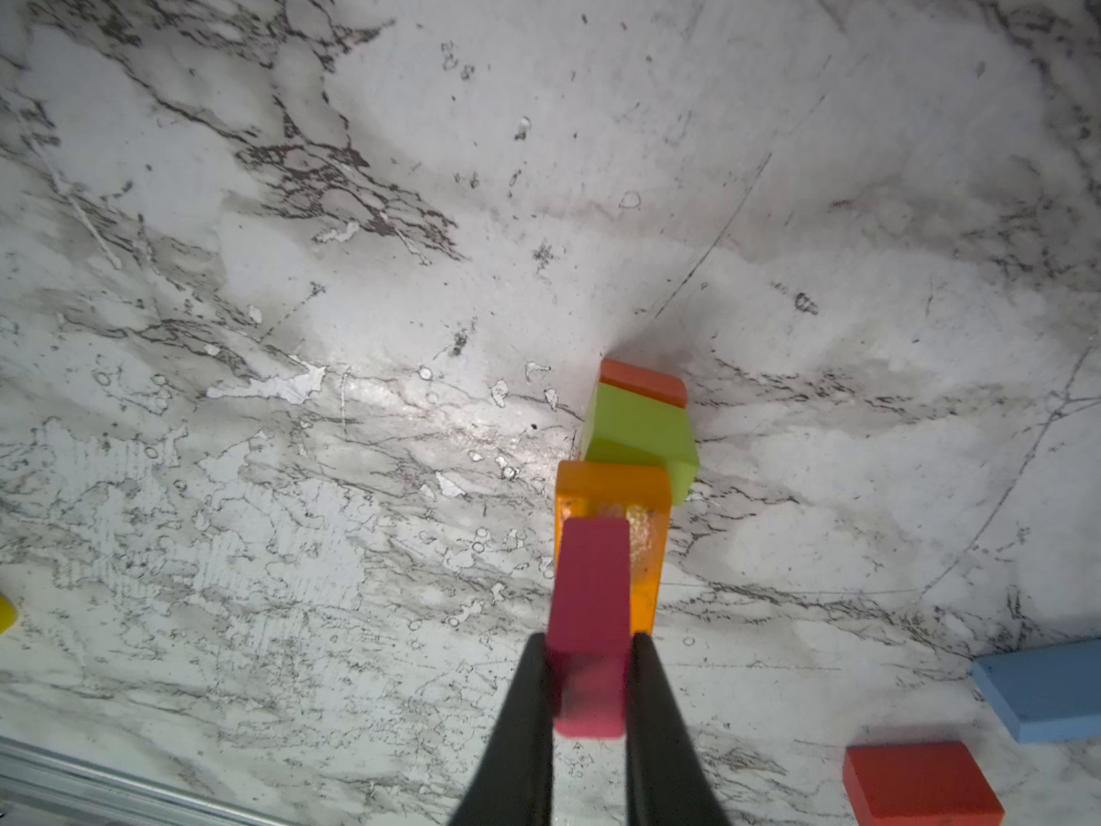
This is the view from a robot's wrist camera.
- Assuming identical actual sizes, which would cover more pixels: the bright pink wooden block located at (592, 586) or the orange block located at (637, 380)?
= the bright pink wooden block
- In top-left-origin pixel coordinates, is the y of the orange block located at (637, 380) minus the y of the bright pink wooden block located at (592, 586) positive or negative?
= negative
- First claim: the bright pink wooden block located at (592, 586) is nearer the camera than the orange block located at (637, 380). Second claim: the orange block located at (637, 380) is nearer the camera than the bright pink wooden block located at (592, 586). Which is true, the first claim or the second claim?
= the first claim
